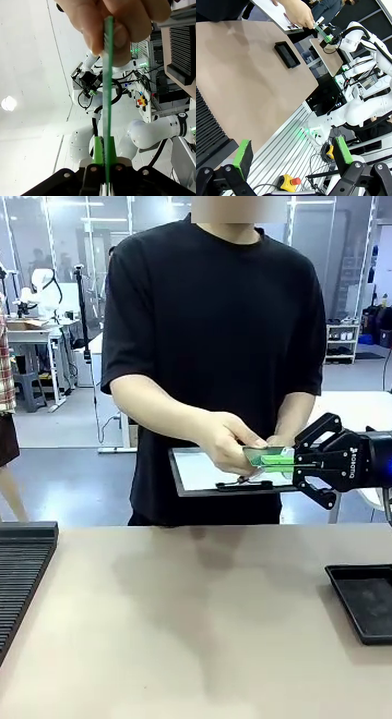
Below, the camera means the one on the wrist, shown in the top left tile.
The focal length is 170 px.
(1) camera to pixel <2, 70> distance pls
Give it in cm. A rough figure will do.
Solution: 477 centimetres or so.
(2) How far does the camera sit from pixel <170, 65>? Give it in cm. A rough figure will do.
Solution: Maybe 68 centimetres.
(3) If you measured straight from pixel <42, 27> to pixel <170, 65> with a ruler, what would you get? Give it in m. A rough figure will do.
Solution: About 4.49 metres.
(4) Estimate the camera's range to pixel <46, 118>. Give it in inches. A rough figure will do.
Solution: Maybe 191 inches.
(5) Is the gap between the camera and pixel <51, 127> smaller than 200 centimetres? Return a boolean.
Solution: False
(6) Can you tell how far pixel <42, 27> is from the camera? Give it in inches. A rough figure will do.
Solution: Around 170 inches.
